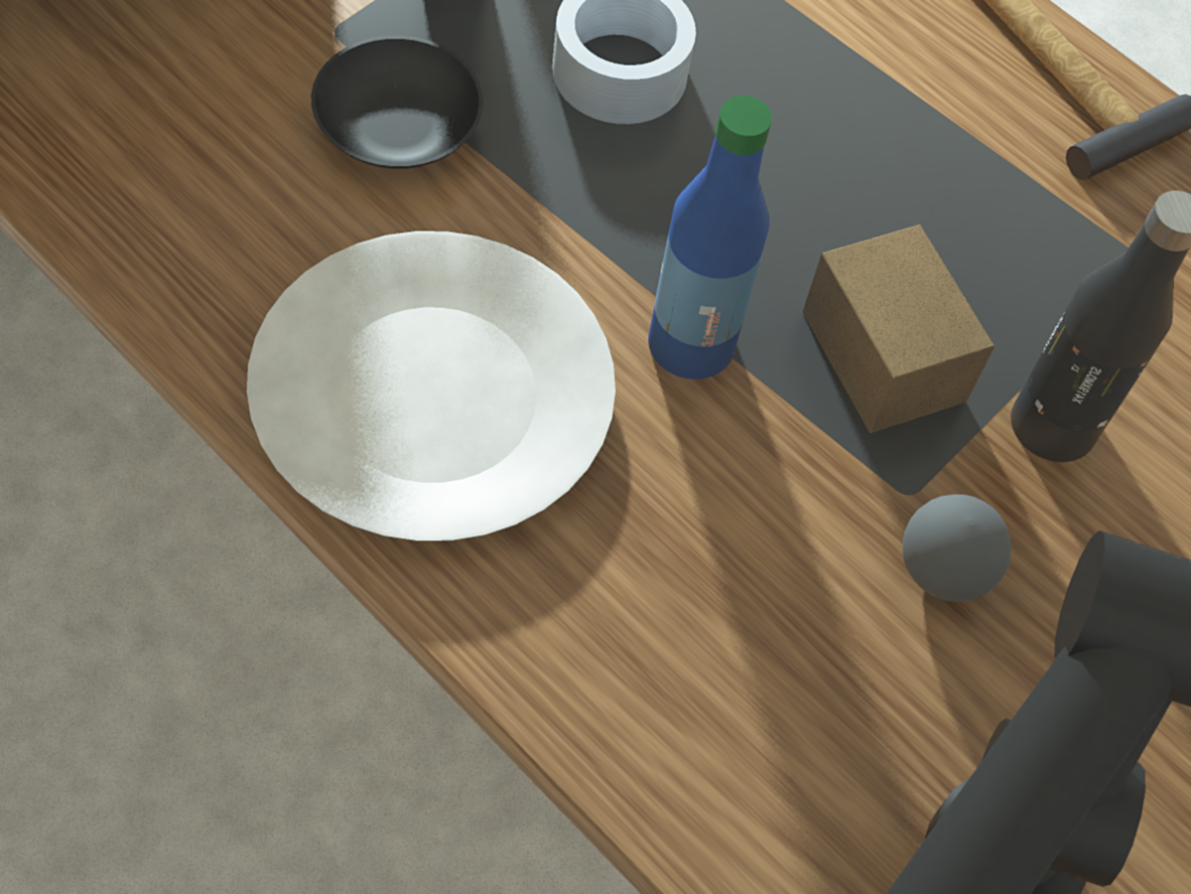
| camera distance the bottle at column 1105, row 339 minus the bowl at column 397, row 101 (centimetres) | -22.1 |
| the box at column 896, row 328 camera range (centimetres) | 112.7 |
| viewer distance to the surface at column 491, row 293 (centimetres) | 118.5 |
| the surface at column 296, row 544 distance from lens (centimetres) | 209.1 |
